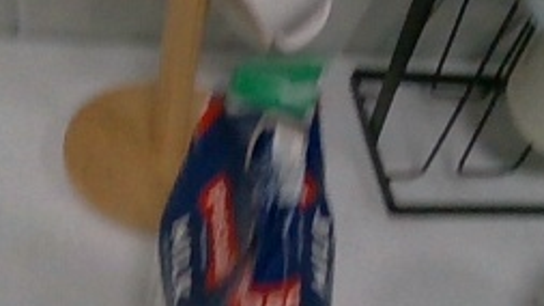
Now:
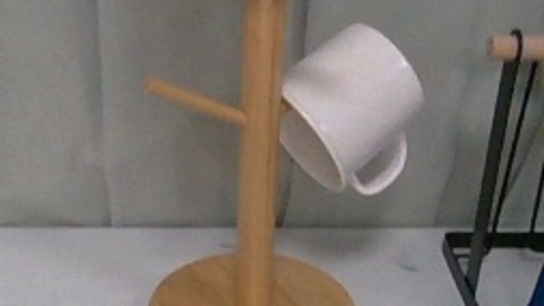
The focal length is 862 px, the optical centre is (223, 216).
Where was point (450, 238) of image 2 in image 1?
[359, 74]
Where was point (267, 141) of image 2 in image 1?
[196, 1]
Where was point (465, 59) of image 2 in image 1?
out of view
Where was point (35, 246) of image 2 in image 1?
out of view
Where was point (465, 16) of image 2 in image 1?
out of view
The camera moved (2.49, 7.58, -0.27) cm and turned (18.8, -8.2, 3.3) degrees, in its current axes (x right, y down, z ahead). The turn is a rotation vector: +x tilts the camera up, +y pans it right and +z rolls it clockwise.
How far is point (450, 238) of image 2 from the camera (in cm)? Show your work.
Same point in image 1: (359, 74)
Lens distortion: small
Without the rotation = (359, 74) rotated by (-18.8, 8.2, -3.3) degrees = (490, 348)
Shift in y = 348 − 238 = 110 px
Pixels from centre = 348 − 216 = 132 px
Depth = (focal length × move down − pixels from centre × move ahead) ÷ shift = (862 × 7.58 − 132 × (-0.27)) ÷ 110 = (6533.96 − (-35.64)) ÷ 110 = 6569.6 ÷ 110 = 59.7 cm
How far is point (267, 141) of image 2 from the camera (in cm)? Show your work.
Same point in image 1: (196, 1)
Lens distortion: small
Without the rotation = (196, 1) rotated by (-18.8, 8.2, -3.3) degrees = (316, 287)
Shift in y = 287 − 141 = 146 px
Pixels from centre = 287 − 216 = 71 px
Depth = (focal length × move down − pixels from centre × move ahead) ÷ shift = (862 × 7.58 − 71 × (-0.27)) ÷ 146 = (6533.96 − (-19.17)) ÷ 146 = 6553.13 ÷ 146 = 44.9 cm
